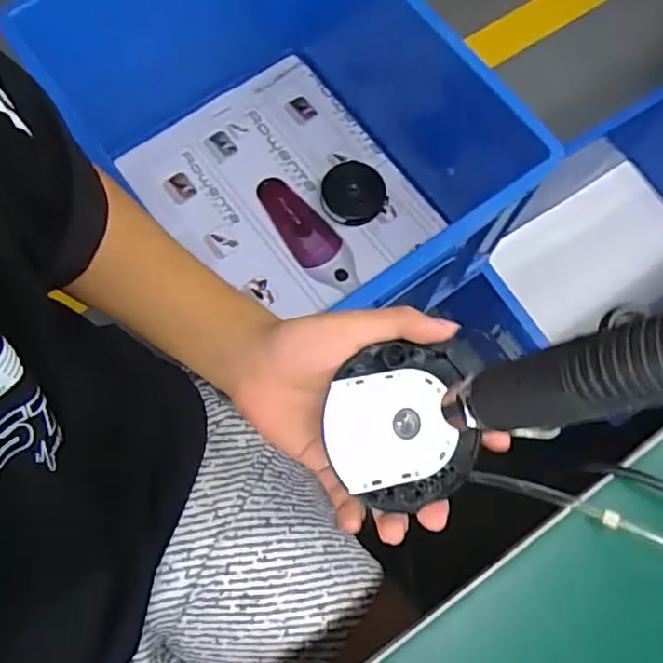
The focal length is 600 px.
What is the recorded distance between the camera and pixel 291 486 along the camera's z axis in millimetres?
587

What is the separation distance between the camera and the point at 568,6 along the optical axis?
1423 mm

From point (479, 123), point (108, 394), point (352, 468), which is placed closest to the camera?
point (352, 468)

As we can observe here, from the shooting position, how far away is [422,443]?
34.2cm

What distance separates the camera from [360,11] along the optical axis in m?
0.862

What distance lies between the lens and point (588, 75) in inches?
55.28

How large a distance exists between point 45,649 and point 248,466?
0.210 meters

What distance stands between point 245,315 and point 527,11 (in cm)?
136.6

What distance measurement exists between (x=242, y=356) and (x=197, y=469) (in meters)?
0.230

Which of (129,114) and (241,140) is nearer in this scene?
(241,140)

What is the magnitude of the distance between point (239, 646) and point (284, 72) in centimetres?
85.0

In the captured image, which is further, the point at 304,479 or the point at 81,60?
the point at 81,60

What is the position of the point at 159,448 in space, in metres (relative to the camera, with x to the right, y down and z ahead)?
(-0.148, 0.101, 0.522)

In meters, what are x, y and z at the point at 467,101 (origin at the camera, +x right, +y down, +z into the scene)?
(0.183, -0.310, 0.813)

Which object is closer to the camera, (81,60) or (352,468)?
(352,468)

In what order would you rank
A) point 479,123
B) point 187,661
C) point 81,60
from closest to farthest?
point 187,661, point 479,123, point 81,60

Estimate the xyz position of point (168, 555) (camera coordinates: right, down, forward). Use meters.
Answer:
(-0.138, 0.190, 0.512)

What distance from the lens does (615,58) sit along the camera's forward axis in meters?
1.376

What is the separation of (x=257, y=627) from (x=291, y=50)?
34.53 inches

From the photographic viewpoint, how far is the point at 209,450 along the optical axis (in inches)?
21.88

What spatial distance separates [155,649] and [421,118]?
0.789 metres

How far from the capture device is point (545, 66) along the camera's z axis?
4.587ft

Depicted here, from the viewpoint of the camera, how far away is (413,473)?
0.337 m
